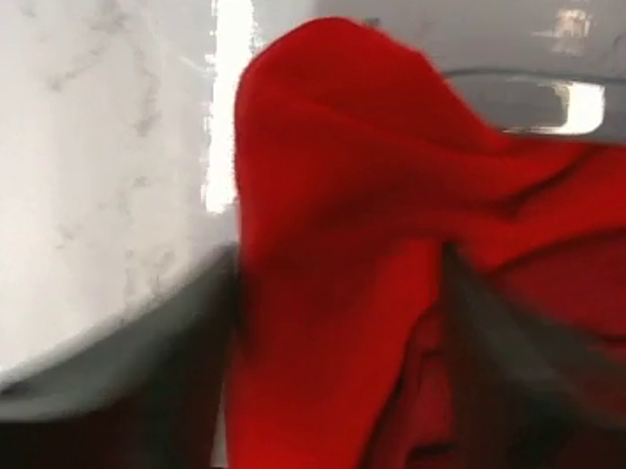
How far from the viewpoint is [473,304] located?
106mm

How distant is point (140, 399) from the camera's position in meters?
0.08

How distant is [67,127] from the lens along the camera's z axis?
9.20 inches

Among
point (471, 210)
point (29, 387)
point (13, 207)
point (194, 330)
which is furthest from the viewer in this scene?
point (13, 207)

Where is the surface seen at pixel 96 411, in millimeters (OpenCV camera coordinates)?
(-20, 17, 67)

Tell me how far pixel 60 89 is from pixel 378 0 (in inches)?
4.26

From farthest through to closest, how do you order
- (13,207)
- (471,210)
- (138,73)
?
1. (13,207)
2. (138,73)
3. (471,210)

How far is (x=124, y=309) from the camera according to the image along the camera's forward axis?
0.26 meters

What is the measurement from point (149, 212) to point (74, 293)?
1.78 inches

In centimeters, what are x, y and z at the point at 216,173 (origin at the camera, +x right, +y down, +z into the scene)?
(-3.3, -2.1, 23.7)

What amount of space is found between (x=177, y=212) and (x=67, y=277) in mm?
50

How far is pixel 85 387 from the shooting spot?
7.8cm

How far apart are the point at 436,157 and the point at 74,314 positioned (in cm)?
15.5

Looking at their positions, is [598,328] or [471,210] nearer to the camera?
[471,210]

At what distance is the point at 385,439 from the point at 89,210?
0.417ft

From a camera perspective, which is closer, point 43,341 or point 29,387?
point 29,387

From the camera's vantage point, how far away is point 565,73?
213mm

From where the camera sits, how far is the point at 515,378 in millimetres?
79

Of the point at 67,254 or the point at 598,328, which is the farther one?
the point at 67,254

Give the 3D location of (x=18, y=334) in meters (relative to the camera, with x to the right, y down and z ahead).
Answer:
(-0.111, 0.037, 0.270)

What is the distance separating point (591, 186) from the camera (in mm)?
207

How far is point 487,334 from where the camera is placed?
0.10 m
